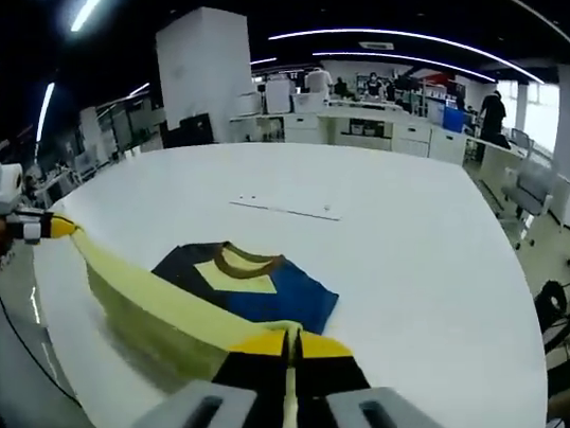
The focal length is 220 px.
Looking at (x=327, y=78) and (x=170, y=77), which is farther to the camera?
(x=327, y=78)

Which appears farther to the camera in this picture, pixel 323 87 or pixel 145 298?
pixel 323 87

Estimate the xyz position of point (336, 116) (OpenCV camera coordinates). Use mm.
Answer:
(518, -1008, 2085)

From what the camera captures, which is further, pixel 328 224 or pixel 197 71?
pixel 197 71

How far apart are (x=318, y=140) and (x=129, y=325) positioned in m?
2.33

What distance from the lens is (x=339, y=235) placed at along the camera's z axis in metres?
0.43

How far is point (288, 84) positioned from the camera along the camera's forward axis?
2.13 m

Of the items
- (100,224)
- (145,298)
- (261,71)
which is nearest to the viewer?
(145,298)

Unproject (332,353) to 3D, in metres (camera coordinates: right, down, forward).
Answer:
(0.020, 0.059, 0.081)

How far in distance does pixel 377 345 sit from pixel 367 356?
0.02 meters

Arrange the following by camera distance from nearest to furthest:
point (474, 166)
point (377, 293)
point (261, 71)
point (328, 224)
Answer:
point (377, 293), point (328, 224), point (474, 166), point (261, 71)

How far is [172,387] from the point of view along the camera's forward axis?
18.6 centimetres

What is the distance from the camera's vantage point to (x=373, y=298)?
0.29 meters

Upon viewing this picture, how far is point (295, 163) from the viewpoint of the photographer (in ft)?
2.66

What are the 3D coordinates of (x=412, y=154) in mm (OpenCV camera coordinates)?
(1263, -616, 1910)

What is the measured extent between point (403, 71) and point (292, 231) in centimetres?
630.5

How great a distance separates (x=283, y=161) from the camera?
33.38 inches

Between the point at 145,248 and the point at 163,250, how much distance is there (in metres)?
0.06

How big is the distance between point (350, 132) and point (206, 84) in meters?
3.00

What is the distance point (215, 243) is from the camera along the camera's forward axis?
1.422 ft

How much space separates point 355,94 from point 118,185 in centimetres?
529.3

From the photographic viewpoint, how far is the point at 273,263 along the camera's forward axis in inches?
14.63

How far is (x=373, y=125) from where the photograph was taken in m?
4.05
